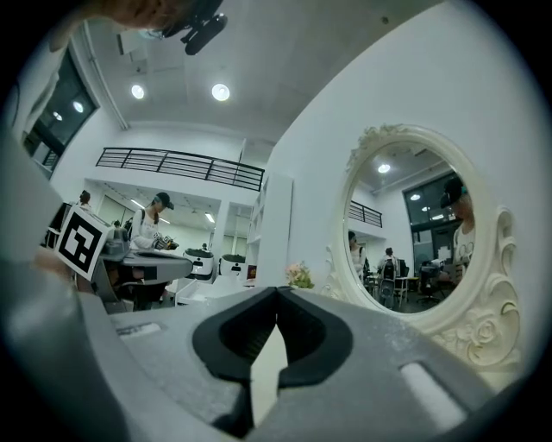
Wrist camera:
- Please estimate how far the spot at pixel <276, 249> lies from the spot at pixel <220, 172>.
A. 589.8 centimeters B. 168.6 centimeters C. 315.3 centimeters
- C
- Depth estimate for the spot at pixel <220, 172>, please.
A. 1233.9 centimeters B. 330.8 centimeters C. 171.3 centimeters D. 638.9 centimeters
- B
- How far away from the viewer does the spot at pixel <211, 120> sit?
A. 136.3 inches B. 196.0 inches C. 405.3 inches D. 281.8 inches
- A
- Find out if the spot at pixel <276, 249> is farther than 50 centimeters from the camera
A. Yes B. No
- A
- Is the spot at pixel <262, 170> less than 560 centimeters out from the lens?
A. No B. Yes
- B
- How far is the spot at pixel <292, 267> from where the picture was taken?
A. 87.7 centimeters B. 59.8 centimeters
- B
